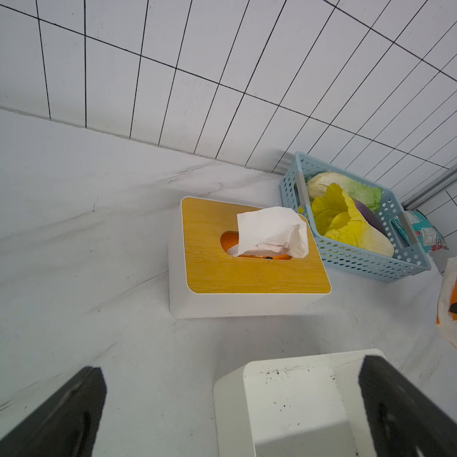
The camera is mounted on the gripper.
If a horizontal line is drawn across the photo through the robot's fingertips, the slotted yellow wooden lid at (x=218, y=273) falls above it.
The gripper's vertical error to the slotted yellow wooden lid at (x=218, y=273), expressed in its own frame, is 90 mm down.
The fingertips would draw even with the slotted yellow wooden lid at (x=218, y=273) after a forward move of 183 mm.
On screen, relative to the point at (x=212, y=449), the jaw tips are higher.
